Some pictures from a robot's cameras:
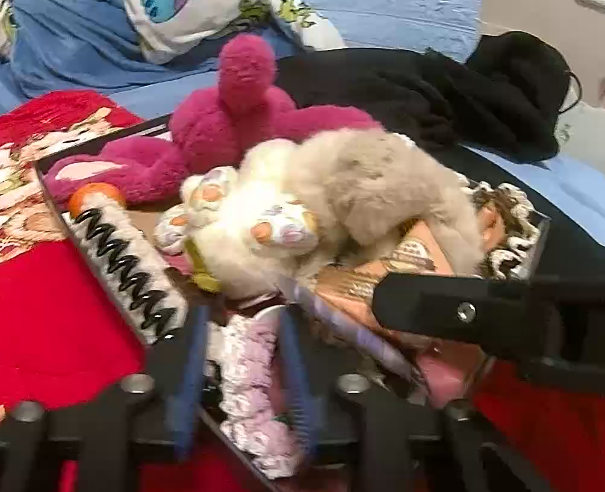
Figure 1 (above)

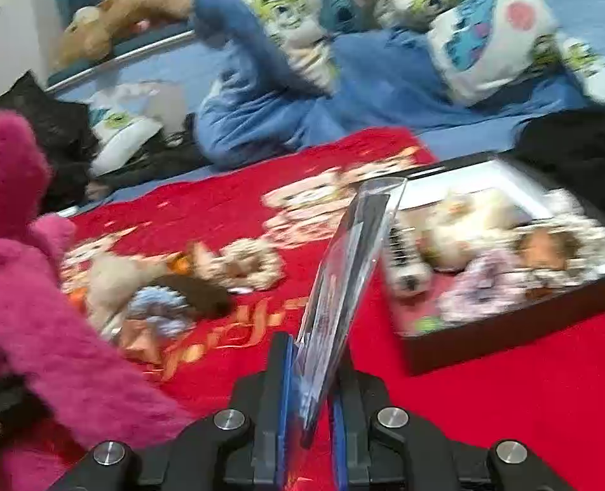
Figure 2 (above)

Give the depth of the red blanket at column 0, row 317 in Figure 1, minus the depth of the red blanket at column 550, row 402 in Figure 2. -40 millimeters
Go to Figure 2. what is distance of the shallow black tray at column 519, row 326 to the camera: 237 millimeters
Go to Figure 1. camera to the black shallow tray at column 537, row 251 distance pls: 164 millimeters
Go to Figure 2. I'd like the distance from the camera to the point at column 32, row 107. 1188 millimeters
